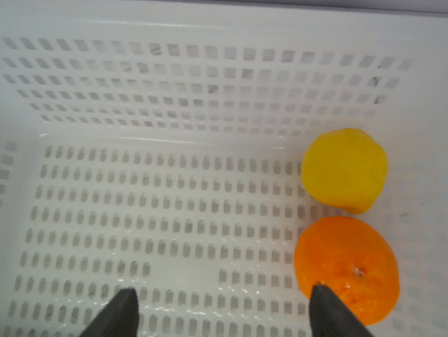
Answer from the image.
- If the perforated basket at <75, 144> were slid straight up to the top edge of the photo, would it still be in the left half?
= yes
- If the yellow ball slid sideways at a constant speed, which way, right or left, would get it out of the photo later?
= left
